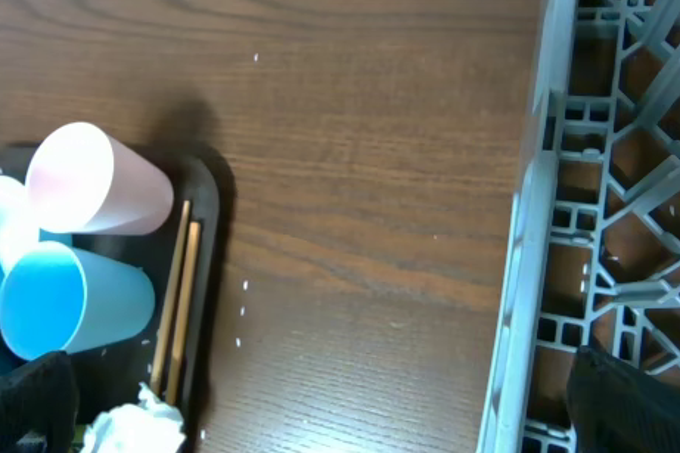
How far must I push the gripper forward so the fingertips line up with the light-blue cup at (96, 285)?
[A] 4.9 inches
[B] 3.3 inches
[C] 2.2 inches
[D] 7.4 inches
D
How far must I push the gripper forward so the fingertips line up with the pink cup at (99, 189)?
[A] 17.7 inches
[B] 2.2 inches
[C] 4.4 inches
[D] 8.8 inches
D
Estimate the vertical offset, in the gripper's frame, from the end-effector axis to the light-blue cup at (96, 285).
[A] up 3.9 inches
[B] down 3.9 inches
B
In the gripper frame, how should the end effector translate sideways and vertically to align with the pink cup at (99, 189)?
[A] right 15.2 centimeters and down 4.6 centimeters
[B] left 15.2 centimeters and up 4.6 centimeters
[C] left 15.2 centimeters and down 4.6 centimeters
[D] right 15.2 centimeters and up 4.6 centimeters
C
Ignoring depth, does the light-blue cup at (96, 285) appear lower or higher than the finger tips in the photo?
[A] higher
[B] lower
A
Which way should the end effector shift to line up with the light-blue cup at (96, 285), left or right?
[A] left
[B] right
A
